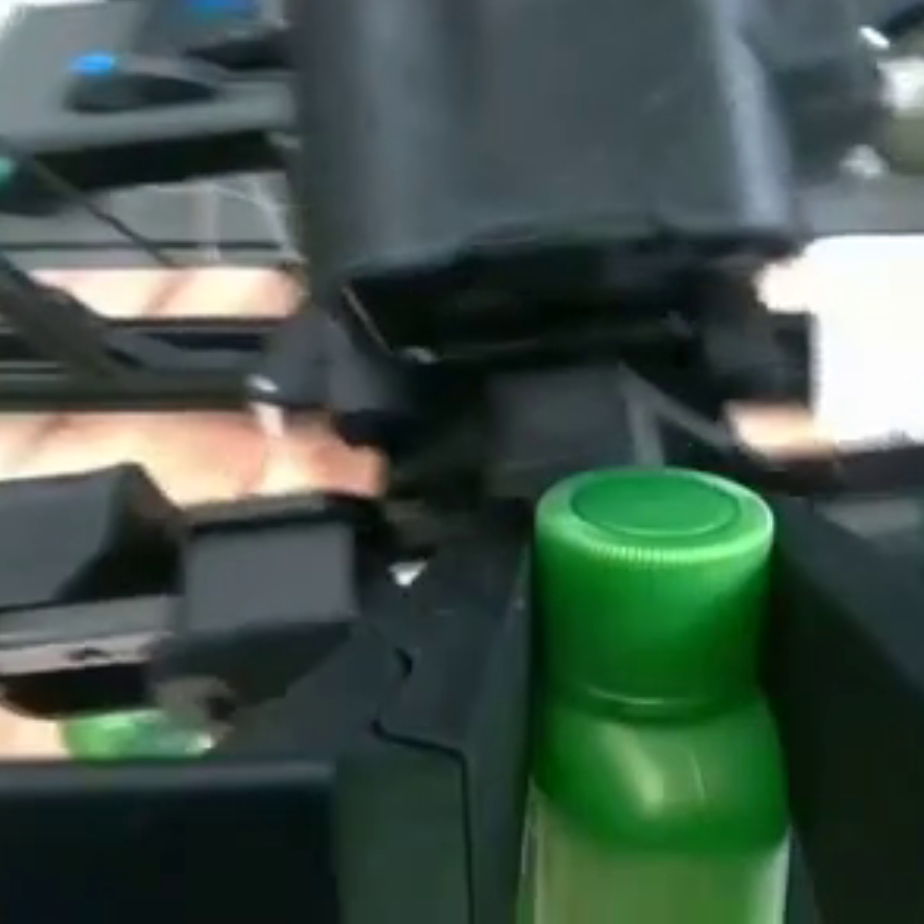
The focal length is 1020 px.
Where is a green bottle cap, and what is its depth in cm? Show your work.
Location: (652, 532)
Endpoints: (653, 469), (653, 708)
Span in pixels = 708 - 469 = 239 px
Actual span ≈ 2.3 cm
Distance = focal length * actual span / span in pixels = 1020 * 2.3 / 239 = 9.8 cm
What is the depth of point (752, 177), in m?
0.105
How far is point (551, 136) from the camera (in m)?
0.104
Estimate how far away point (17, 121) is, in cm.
80.2
